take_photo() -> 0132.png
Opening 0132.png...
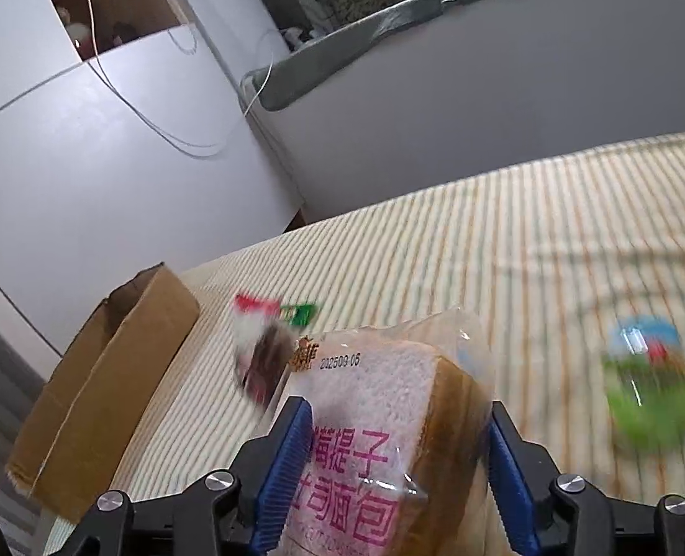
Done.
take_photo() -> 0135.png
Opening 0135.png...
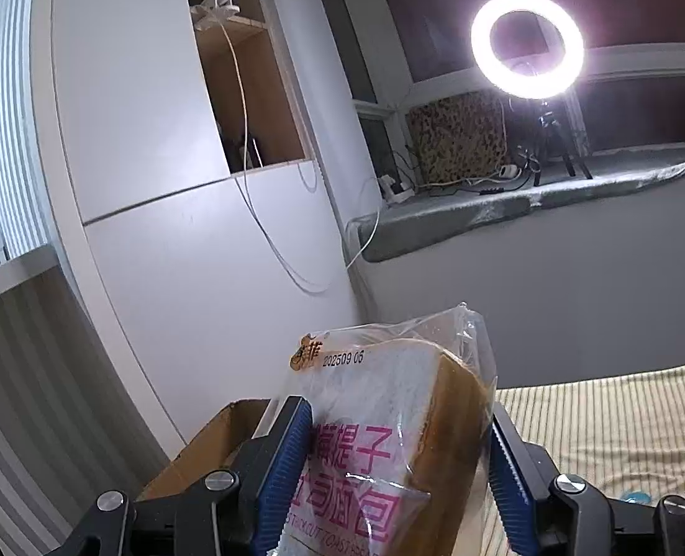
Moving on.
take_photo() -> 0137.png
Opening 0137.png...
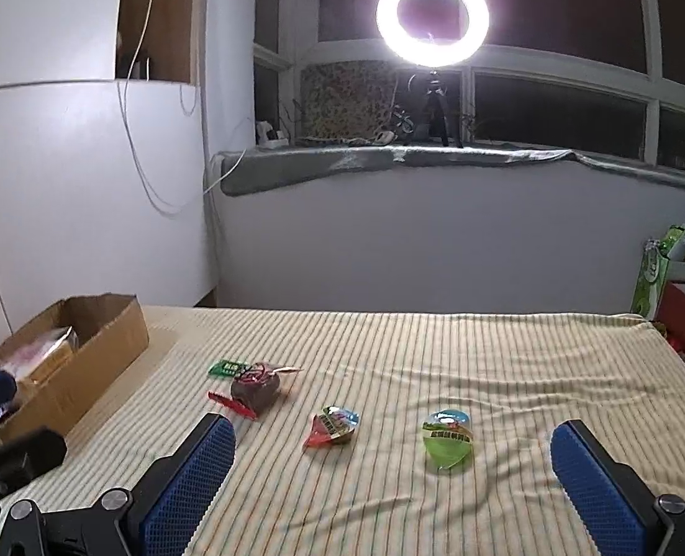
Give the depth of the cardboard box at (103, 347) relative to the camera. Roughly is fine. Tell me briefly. It's roughly 344 millimeters from the lens.
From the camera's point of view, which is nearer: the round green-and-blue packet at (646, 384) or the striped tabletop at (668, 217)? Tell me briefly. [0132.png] The round green-and-blue packet.
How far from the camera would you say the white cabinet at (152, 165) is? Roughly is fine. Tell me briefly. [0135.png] The camera is 516 millimeters from the white cabinet at (152, 165).
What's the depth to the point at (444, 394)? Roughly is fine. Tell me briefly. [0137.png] The depth is 318 millimeters.
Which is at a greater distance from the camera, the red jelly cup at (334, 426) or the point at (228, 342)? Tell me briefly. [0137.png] The point at (228, 342) is further away.
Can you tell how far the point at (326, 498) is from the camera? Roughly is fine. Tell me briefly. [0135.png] Somewhere near 83 millimeters.
